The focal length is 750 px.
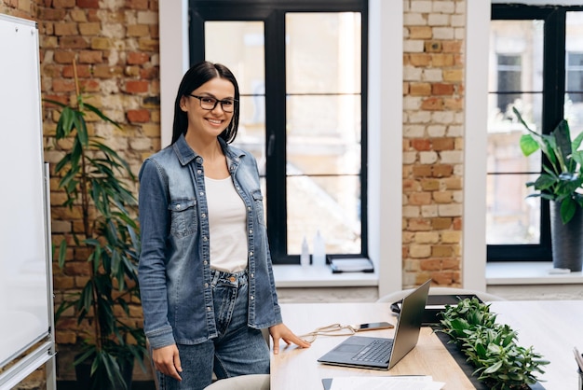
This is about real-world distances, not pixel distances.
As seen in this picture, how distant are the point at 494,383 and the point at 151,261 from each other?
1086mm

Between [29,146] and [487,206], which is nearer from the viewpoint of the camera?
[29,146]

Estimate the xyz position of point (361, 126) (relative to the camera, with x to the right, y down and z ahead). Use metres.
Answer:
(0.43, -0.42, 4.55)

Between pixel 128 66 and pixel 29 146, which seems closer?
pixel 29 146

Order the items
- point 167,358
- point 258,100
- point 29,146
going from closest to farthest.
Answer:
point 167,358 → point 29,146 → point 258,100

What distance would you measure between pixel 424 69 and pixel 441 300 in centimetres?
173

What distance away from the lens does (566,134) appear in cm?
430

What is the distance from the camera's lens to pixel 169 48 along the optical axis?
4.06m

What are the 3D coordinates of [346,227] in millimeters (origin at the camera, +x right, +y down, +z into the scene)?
(344, 200, 4633)

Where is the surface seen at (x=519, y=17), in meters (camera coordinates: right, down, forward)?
(1.37, -1.07, 4.49)

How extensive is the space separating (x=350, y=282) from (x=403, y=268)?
0.32 metres

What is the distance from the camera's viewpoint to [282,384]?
6.84ft

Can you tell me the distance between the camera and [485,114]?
413 centimetres

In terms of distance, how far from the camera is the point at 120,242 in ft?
12.4

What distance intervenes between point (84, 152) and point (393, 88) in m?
1.72

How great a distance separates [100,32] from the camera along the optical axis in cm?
412

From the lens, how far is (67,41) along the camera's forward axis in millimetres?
4121

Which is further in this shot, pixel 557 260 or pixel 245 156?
pixel 557 260

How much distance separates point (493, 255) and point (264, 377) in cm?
269

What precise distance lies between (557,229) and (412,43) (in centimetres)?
137

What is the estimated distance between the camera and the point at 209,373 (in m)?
2.44

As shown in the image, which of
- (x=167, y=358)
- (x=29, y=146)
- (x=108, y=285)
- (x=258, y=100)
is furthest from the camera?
(x=258, y=100)

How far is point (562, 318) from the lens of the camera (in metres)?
2.73
